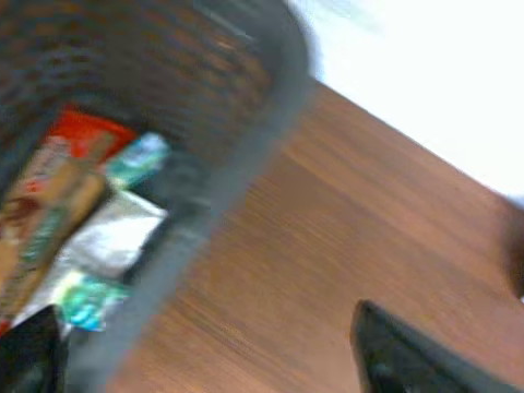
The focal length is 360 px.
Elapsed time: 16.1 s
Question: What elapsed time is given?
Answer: 16.1 seconds

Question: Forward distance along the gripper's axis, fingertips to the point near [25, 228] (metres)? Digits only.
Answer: 0.251

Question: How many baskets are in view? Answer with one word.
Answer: One

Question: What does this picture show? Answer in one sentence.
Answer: A dark basket holding several colourful packets sits on a brown wooden surface.

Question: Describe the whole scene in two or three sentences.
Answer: A dark grey basket with perforated sides stands on a brown wood-look surface, with red, brown, silver and teal packets inside it. A bright white area fills the upper right corner. Blurry dark shapes, probably parts of the gripper, show along the bottom edge.

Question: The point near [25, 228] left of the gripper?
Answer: yes

